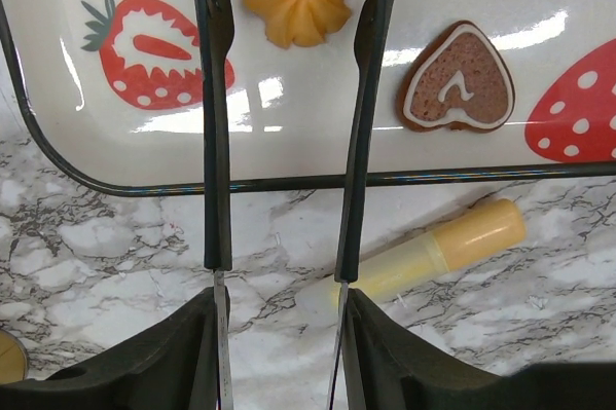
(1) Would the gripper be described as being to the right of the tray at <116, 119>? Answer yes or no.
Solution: yes
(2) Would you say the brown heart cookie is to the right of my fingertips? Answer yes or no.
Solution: yes
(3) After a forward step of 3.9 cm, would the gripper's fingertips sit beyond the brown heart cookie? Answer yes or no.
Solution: no
